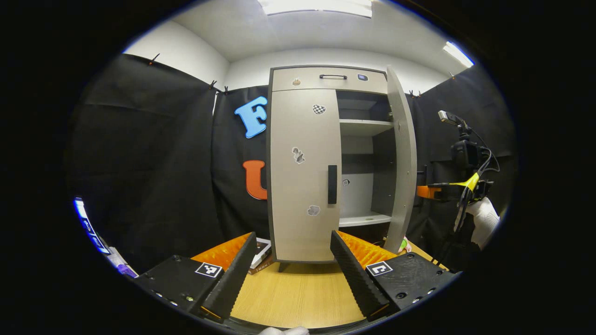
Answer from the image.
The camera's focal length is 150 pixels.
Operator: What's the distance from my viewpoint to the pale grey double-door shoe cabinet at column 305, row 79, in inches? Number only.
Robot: 19.0
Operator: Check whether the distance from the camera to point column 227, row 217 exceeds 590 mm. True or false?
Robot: true
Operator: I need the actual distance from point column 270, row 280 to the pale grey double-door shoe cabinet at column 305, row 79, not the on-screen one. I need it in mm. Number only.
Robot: 975
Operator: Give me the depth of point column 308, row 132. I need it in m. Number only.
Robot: 0.484
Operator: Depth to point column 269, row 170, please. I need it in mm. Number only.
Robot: 493
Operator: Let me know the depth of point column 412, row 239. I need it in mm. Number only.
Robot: 787
